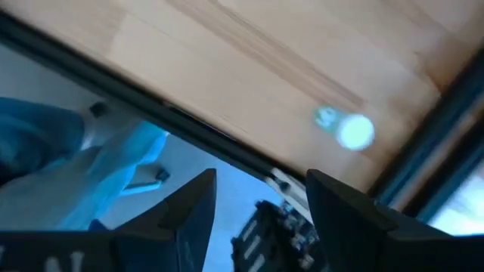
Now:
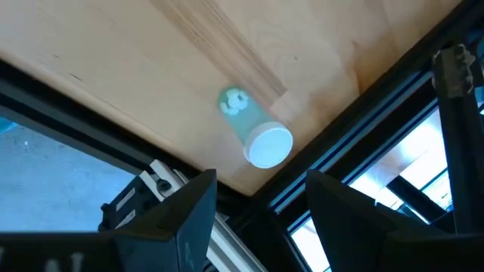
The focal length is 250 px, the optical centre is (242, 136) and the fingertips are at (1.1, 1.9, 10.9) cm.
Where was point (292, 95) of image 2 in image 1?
[372, 105]
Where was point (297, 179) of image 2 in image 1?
[399, 176]
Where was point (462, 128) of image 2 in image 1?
out of view
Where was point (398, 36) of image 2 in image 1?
[462, 36]
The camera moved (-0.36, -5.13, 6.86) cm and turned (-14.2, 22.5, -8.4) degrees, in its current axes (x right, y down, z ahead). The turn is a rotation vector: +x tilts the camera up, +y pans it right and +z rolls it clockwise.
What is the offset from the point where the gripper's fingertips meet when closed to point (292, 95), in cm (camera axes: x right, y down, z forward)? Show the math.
Same point in image 1: (372, 105)
Lens distortion: small
With the camera's turn undone = (372, 105) rotated by (14.2, -22.5, 8.4) degrees = (274, 58)
Parallax in y = 58 - 95 = -37 px
Pixels from centre = 58 - 136 = -78 px
Depth = (focal length * move down - pixels from centre * move ahead) / parallax = (250 * (-5.13) - (-78) * 6.86) / (-37) = (-1282.5 - (-535.08)) / (-37) = -747.42 / (-37) = 20.2 cm
Right of the camera = (x - centre x) * depth / focal length = (292 - 242) * 20.2 / 250 = 4.0 cm
Down from the camera = (y - centre y) * depth / focal length = (95 - 136) * 20.2 / 250 = -3.3 cm
From the fingertips = (right, down, depth) - fingertips = (4.0, -3.3, 20.2) - (1.1, 1.9, 10.9) = (2.9, -5.2, 9.3) cm
Between the fingers? no
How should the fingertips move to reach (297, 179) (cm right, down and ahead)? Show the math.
Same point in image 1: (399, 176)
Lens distortion: small
With the camera's turn undone = (399, 176) rotated by (14.2, -22.5, 8.4) degrees = (281, 124)
Parallax in y = 124 - 179 = -55 px
Pixels from centre = 124 - 136 = -12 px
Depth = (focal length * move down - pixels from centre * move ahead) / parallax = (250 * (-5.13) - (-12) * 6.86) / (-55) = (-1282.5 - (-82.32)) / (-55) = -1200.18 / (-55) = 21.8 cm
Right of the camera = (x - centre x) * depth / focal length = (297 - 242) * 21.8 / 250 = 4.8 cm
Down from the camera = (y - centre y) * depth / focal length = (179 - 136) * 21.8 / 250 = 3.7 cm
From the fingertips = (right, down, depth) - fingertips = (4.8, 3.7, 21.8) - (1.1, 1.9, 10.9) = (3.7, 1.8, 10.9) cm
Between the fingers? no
